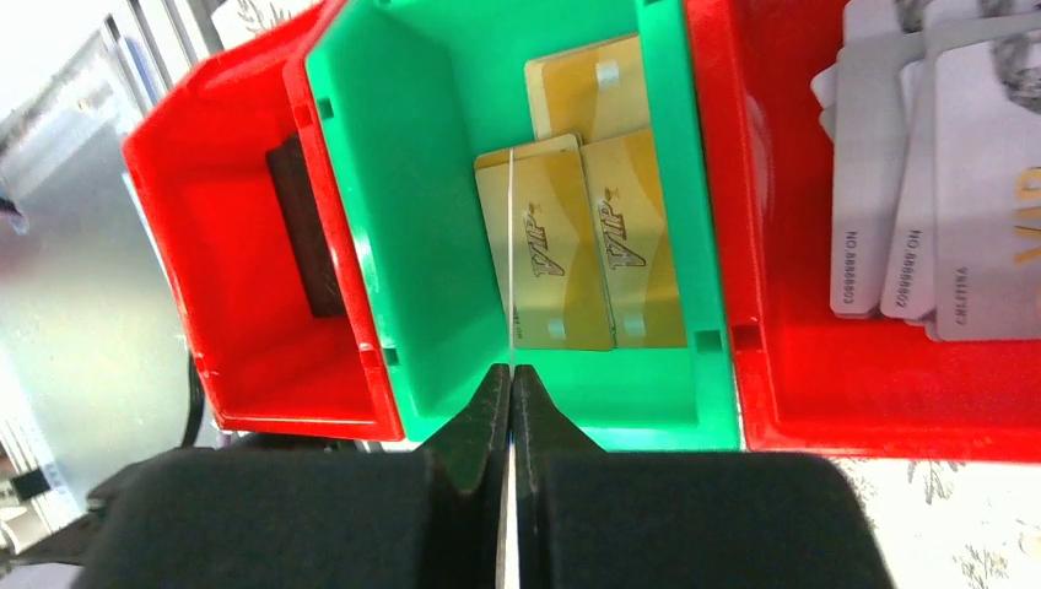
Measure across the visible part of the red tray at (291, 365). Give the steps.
Actual span ≈ 18.0 cm
Edges: (220, 54), (288, 432)
Span in the image = sqrt((288 - 220)^2 + (432 - 54)^2) = 384 px
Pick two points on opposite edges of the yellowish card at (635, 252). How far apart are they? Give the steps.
Actual span ≈ 8.3 cm
Edges: (616, 139), (651, 346)
Span in the image = sqrt((651 - 616)^2 + (346 - 139)^2) = 210 px
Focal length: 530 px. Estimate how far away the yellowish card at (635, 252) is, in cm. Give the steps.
Distance = focal length * actual span / span in the image = 530 * 8.3 / 210 = 20.9 cm
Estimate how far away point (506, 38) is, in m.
0.21
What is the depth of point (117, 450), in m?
0.48
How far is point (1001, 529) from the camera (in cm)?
19.2
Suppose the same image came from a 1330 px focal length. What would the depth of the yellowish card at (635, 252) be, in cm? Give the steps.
Distance = focal length * actual span / span in the image = 1330 * 8.3 / 210 = 52.6 cm
